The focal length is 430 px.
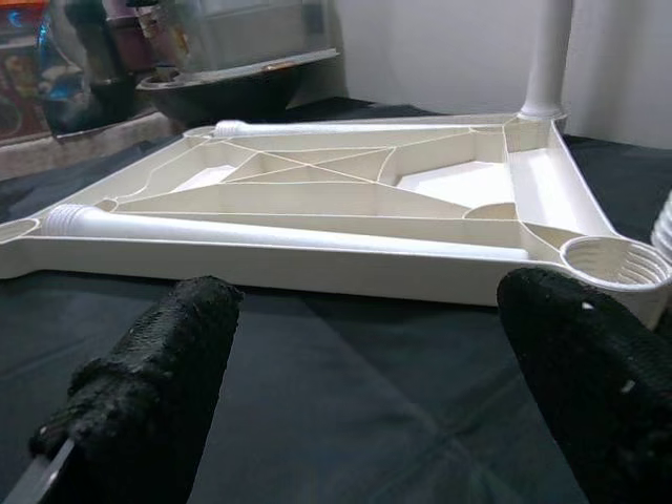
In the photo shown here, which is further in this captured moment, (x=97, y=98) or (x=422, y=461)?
(x=97, y=98)

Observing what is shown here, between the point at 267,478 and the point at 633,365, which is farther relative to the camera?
the point at 267,478

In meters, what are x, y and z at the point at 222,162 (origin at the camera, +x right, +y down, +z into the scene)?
(-0.148, -0.110, 0.523)

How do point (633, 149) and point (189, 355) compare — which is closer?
point (189, 355)

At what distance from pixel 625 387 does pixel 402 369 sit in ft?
0.461

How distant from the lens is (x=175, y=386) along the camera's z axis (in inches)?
2.57

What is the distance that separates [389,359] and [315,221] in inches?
4.52

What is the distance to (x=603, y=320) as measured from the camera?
6.9cm

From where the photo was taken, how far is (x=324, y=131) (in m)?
0.510

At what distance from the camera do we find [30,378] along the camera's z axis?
0.225 m

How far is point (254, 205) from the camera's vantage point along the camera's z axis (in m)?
0.358

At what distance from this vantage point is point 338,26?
816mm

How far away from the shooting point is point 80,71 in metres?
0.949

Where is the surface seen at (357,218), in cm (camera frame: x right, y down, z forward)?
(1.0, -2.0, 27.3)

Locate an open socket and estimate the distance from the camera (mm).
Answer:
[614, 261], 200 mm

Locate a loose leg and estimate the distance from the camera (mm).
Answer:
(261, 232), 266 mm

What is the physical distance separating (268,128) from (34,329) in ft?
1.222

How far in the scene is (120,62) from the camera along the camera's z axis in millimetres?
1014

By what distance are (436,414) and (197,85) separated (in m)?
0.756
